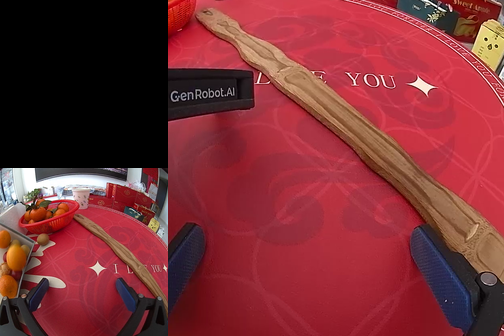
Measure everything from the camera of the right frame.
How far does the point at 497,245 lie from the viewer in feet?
0.363

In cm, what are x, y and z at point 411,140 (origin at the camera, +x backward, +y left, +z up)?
(-15.6, -5.0, 1.8)

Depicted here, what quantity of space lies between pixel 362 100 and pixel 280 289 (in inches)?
5.24

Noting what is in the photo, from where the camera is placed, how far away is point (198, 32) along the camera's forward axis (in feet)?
0.750

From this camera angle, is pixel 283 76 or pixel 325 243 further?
pixel 283 76

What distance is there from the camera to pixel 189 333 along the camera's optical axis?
79mm

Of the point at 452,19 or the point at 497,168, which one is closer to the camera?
the point at 497,168

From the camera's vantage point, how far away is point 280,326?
8.9 cm

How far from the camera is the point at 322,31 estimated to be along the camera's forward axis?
0.774ft

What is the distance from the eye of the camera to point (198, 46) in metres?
0.208

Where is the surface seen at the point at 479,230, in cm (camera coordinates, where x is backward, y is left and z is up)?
(-11.4, -7.7, -3.4)

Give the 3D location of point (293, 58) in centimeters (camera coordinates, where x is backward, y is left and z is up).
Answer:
(-19.8, 3.6, 9.5)

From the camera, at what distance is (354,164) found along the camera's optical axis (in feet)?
0.462

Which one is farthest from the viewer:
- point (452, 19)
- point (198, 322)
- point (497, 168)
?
point (452, 19)

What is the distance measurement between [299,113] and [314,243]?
0.087 m

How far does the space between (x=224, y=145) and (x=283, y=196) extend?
2.03 inches

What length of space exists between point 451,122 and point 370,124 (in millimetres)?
71

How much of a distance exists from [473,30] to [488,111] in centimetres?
142.2

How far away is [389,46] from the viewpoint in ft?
0.755

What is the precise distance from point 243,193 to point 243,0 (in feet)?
1.089

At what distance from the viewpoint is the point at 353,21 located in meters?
0.262

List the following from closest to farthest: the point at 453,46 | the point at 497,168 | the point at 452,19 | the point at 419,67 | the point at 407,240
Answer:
the point at 407,240 → the point at 497,168 → the point at 419,67 → the point at 453,46 → the point at 452,19

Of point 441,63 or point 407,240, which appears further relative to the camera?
point 441,63
